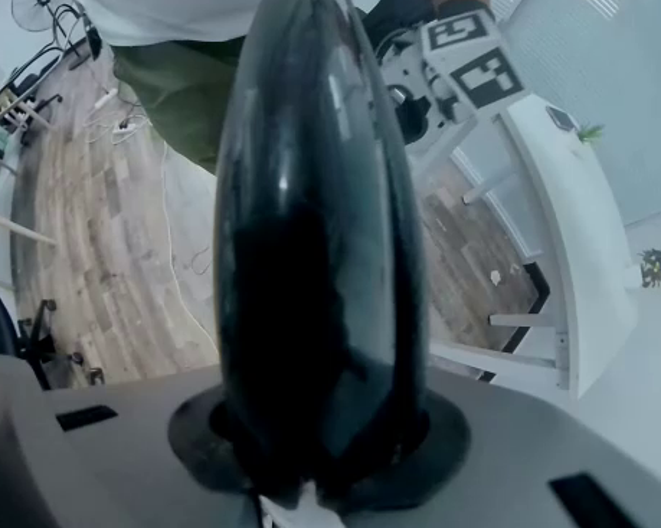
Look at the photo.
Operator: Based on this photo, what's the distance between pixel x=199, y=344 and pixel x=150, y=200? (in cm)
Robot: Approx. 82.6 centimetres
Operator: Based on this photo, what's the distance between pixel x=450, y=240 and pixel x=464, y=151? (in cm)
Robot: Approx. 62.8 centimetres
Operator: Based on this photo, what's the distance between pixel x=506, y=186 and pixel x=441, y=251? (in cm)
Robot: Approx. 63.5 centimetres
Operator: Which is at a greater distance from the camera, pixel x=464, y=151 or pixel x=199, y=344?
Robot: Pixel x=464, y=151
